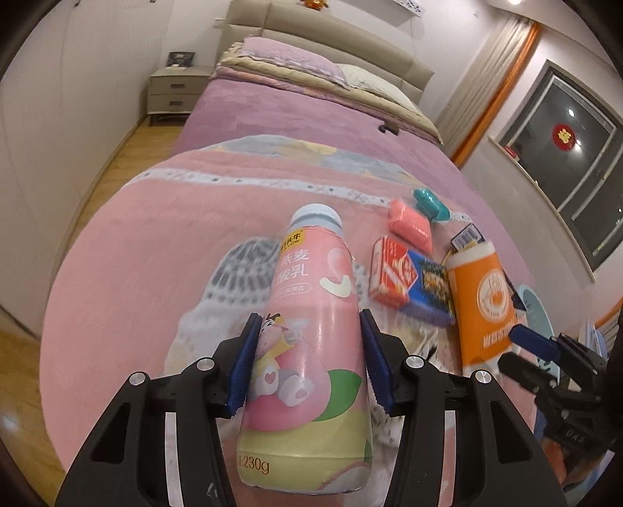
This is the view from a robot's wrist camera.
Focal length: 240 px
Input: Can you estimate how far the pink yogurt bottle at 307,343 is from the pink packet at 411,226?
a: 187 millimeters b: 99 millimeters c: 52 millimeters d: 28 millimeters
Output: a
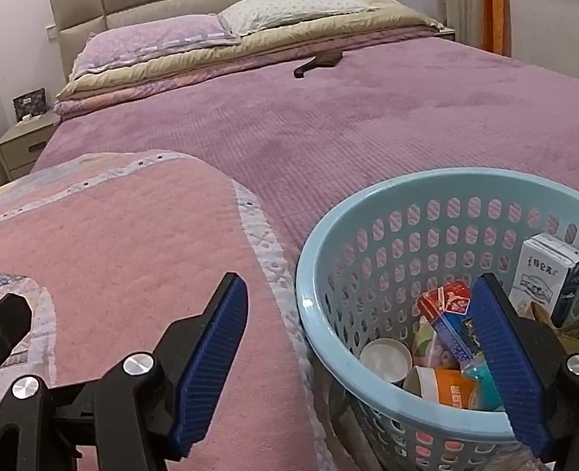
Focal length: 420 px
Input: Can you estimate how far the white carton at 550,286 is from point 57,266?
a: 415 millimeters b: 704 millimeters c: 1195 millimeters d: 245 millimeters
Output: a
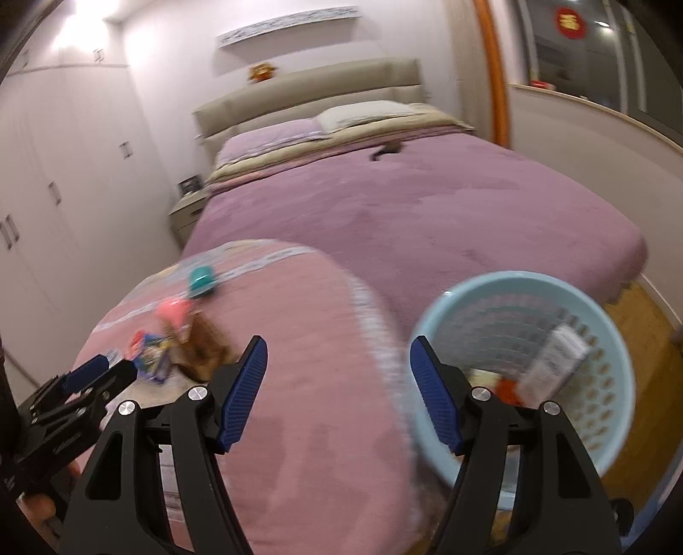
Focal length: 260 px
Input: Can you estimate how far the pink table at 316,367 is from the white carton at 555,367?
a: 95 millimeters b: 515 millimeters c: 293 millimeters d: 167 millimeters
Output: c
